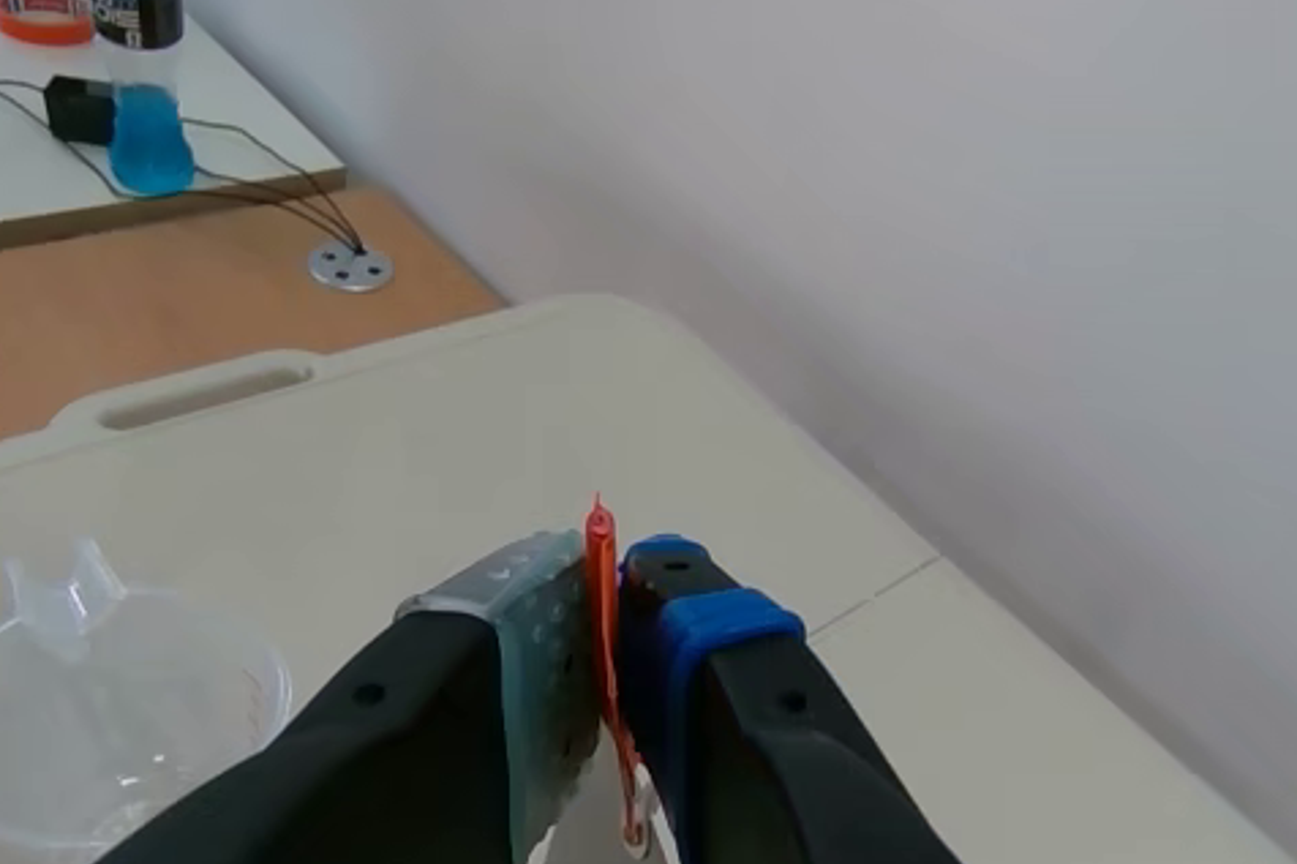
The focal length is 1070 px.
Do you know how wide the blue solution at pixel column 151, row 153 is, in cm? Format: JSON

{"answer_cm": 6.2}

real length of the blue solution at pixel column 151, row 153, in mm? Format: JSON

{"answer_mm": 93}

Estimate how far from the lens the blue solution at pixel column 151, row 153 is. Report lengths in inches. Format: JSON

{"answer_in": 37.5}

